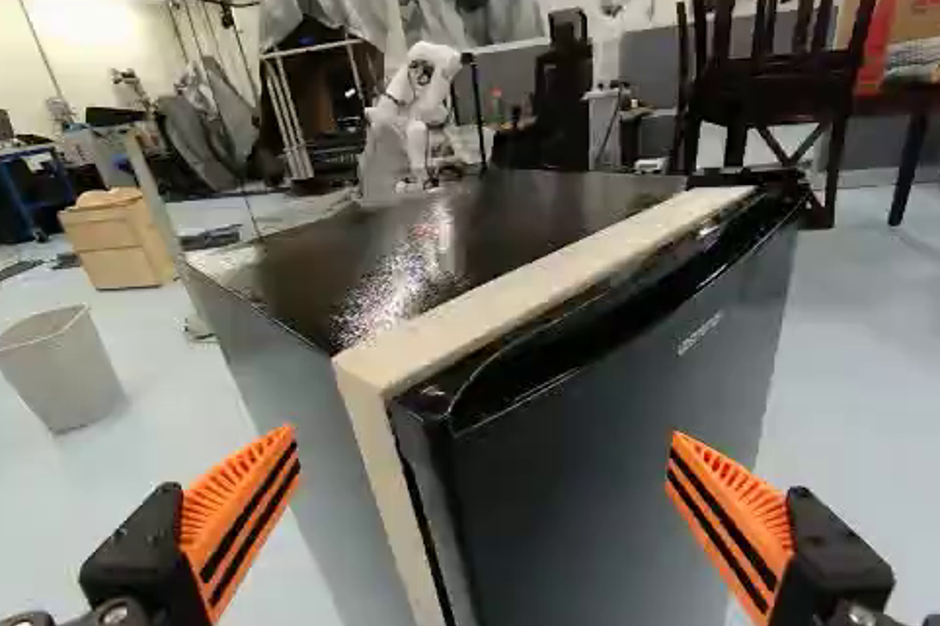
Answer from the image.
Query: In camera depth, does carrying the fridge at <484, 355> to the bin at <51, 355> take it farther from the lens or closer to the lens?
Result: farther
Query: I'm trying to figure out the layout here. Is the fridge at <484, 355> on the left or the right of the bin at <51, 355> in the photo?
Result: right
